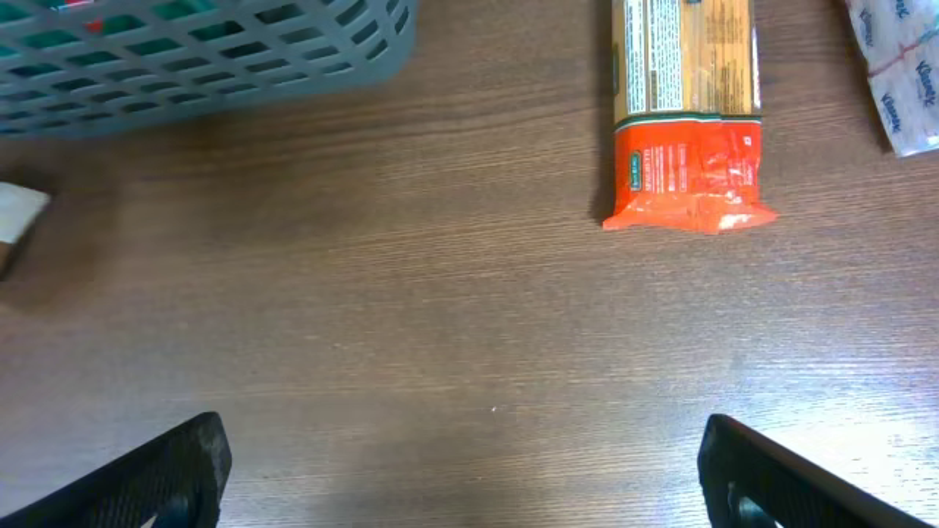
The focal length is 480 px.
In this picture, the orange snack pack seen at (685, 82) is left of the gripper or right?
right

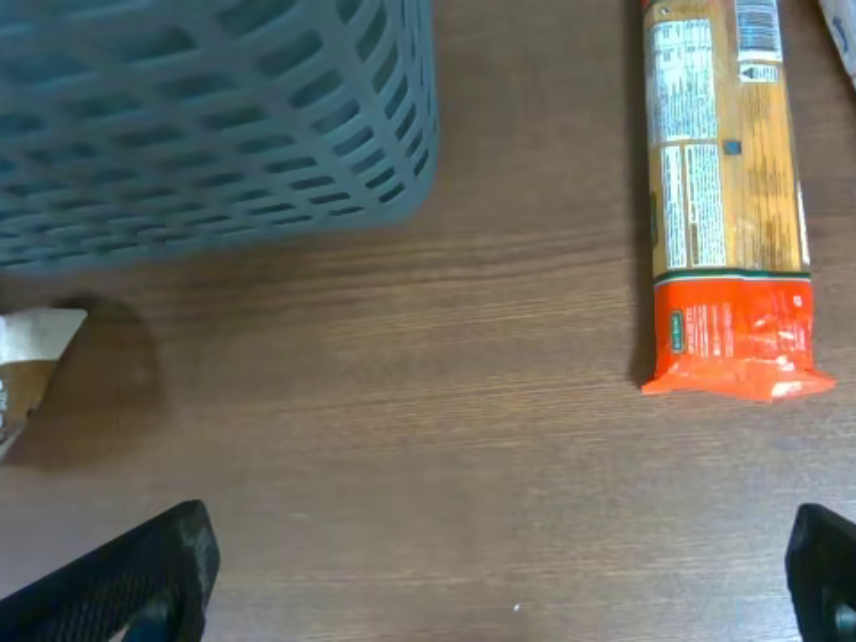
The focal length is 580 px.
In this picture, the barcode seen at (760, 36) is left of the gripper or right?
right

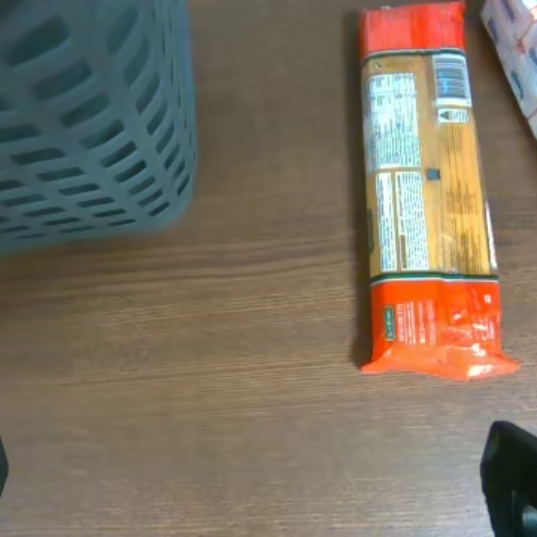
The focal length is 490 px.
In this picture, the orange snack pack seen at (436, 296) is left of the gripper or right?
right

